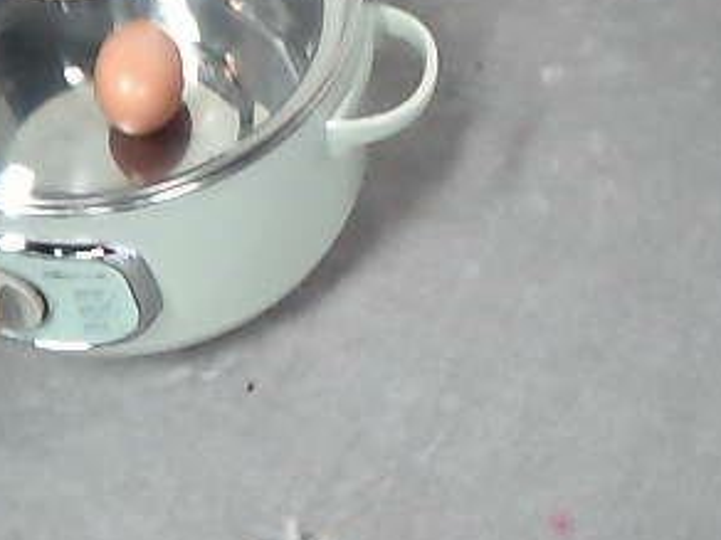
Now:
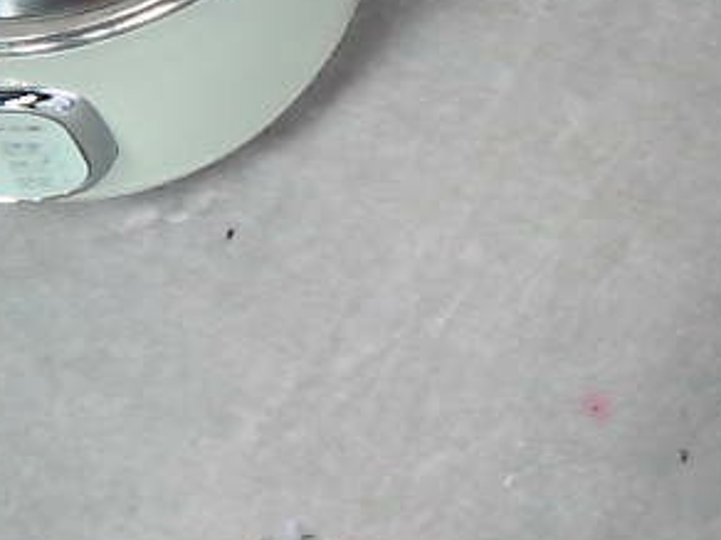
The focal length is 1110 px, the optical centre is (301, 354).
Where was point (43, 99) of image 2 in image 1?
[108, 253]
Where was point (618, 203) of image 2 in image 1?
[570, 361]
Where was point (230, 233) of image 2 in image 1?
[250, 386]
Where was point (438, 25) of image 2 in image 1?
[418, 230]
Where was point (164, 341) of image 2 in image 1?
[194, 472]
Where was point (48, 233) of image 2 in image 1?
[101, 388]
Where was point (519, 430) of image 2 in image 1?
out of view
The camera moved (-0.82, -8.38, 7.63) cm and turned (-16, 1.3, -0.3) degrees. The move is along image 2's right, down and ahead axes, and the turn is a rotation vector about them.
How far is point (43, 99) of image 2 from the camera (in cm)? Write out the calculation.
Same point in image 1: (108, 253)
Lens distortion: small
Corrected for the turn = (108, 253) rotated by (16, -1.3, 0.3) degrees = (69, -79)
Shift in y = -79 - 99 = -178 px
Pixels from centre = -79 - 354 = -433 px
Depth = (focal length * move down - pixels from centre * move ahead) / shift = (1110 * (-8.38) - (-433) * 7.63) / (-178) = (-9301.8 - (-3303.79)) / (-178) = -5998.01 / (-178) = 33.7 cm
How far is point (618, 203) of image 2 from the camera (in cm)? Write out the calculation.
Same point in image 1: (570, 361)
Lens distortion: small
Corrected for the turn = (570, 361) rotated by (16, -1.3, 0.3) degrees = (554, 46)
Shift in y = 46 - 203 = -157 px
Pixels from centre = 46 - 354 = -308 px
Depth = (focal length * move down - pixels from centre * move ahead) / shift = (1110 * (-8.38) - (-308) * 7.63) / (-157) = (-9301.8 - (-2350.04)) / (-157) = -6951.76 / (-157) = 44.3 cm
